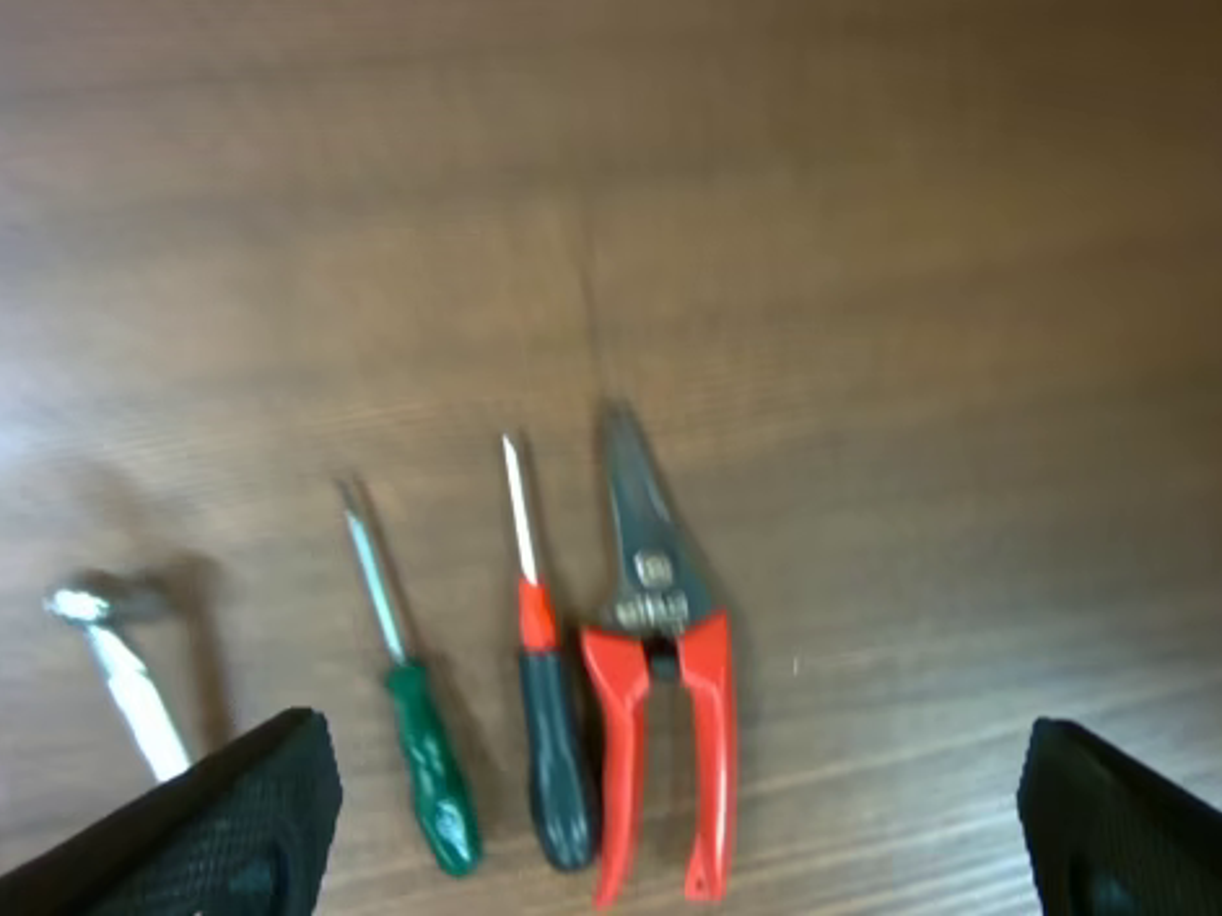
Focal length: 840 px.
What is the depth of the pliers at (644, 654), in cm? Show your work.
True size ≈ 4.9 cm
Edges: (585, 657), (727, 650)
Size in pixels = sqrt((727 - 585)^2 + (657 - 650)^2) = 142 px
Distance = focal length * true size / size in pixels = 840 * 4.9 / 142 = 29.0 cm
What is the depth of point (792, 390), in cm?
31.1
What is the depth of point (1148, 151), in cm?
33.5
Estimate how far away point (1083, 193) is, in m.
0.331
